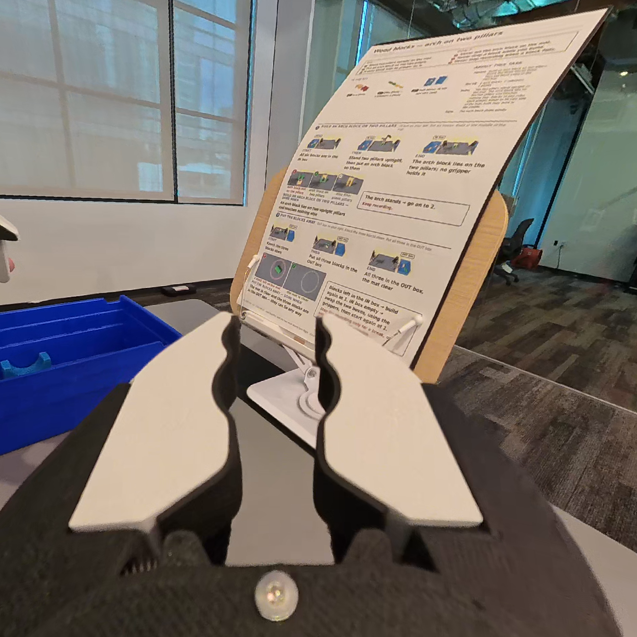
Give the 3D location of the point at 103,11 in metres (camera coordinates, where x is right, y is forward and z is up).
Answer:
(-1.446, 2.425, 2.034)

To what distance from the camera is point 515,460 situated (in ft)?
5.532

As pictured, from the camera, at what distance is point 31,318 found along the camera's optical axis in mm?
533

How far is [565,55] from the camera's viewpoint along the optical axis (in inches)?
15.67

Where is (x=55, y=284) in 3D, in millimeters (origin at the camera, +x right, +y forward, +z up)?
(-1959, 2570, 251)

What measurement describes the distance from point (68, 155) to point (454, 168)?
2.993 meters

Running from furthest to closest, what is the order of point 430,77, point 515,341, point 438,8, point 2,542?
point 438,8 > point 515,341 > point 430,77 > point 2,542

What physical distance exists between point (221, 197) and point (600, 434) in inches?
128.33

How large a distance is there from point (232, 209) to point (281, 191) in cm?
319.7

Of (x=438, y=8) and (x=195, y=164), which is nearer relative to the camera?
(x=195, y=164)

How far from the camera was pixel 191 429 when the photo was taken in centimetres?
7.7

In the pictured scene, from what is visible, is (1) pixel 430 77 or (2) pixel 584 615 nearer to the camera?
(2) pixel 584 615

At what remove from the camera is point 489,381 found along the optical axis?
2.399 m

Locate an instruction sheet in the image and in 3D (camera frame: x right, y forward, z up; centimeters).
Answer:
[414,192], at (9.8, 41.5, 13.4)

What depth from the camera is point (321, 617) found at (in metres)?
0.046

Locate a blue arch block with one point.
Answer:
[24,366]

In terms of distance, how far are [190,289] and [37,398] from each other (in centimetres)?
301.7

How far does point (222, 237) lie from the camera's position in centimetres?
352.4

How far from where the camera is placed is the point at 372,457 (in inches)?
2.95
